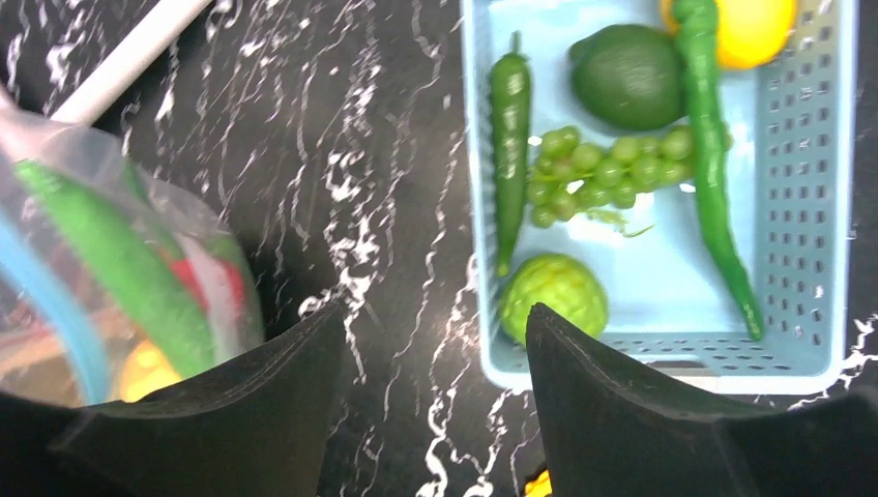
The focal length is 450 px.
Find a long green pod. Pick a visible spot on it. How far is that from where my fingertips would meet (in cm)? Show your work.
Where the fingertips would meet: pixel (434, 310), depth ~ 14.9 cm
Long green pod: pixel (153, 299), depth ~ 23.4 cm
Ahead = object depth - fingertip depth = 23.4 - 14.9 = 8.5 cm
Right of the fingertips ~ -14.8 cm
Down from the fingertips ~ 0.5 cm
Total distance = sqrt(ahead**2 + right**2 + down**2) = sqrt(8.5**2 + (-14.8)**2 + 0.5**2) = 17.1 cm
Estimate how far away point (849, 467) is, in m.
0.036
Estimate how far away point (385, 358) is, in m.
0.400
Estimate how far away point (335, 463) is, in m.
0.419
